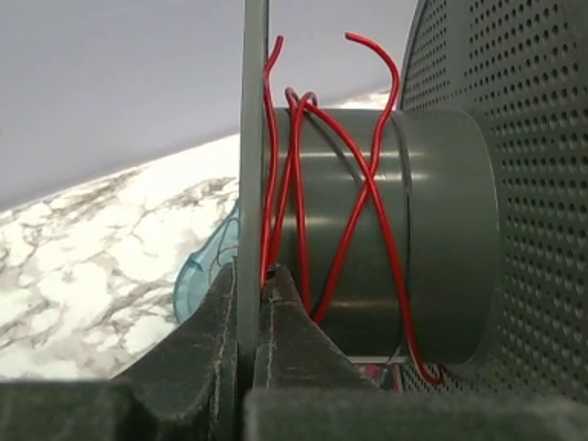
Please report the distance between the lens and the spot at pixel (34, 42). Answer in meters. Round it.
0.65m
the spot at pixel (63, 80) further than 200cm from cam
Nope
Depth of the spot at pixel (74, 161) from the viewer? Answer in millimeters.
808mm
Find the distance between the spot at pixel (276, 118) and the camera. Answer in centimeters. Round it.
16cm
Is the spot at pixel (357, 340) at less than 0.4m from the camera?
Yep
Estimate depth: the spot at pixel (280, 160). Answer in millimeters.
159mm
